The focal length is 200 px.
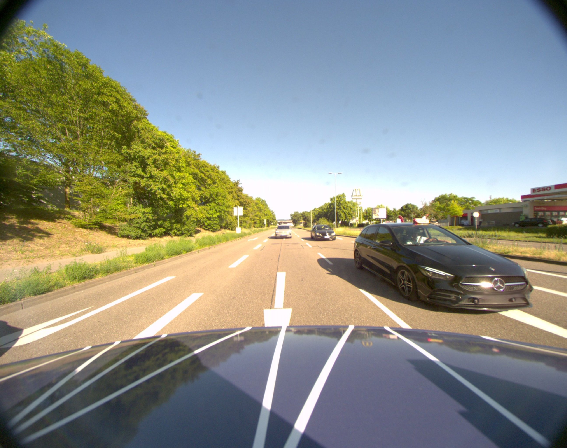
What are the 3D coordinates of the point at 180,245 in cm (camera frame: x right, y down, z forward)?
(-587, 107, 1119)

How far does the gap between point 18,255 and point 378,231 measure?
1358cm

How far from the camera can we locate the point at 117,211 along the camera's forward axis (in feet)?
44.2

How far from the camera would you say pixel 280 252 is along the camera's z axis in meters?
11.9

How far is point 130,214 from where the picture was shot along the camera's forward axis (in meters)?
13.5

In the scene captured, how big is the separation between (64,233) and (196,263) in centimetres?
847

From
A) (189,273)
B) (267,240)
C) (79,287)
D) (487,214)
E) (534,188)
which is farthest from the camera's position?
(487,214)

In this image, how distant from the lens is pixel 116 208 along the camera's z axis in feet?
51.8

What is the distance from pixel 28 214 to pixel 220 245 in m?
10.4

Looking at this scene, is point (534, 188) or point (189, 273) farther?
point (534, 188)

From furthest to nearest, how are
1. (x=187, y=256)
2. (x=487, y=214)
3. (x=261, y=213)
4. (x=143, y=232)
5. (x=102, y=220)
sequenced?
1. (x=261, y=213)
2. (x=487, y=214)
3. (x=143, y=232)
4. (x=102, y=220)
5. (x=187, y=256)

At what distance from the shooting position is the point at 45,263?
8.10 metres

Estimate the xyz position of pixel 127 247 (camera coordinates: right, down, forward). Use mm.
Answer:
(-9840, 1361, 12505)

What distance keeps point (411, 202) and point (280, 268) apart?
69.0 m

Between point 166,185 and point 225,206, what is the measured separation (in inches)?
592

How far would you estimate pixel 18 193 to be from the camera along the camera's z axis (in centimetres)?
960

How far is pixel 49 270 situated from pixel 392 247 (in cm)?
1148

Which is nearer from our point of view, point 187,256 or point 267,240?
point 187,256

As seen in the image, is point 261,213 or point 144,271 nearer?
point 144,271

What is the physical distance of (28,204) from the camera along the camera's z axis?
10656mm

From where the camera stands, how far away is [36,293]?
4.42 meters

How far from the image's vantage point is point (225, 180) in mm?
32936

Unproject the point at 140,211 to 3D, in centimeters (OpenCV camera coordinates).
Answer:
(-1043, -106, 1438)
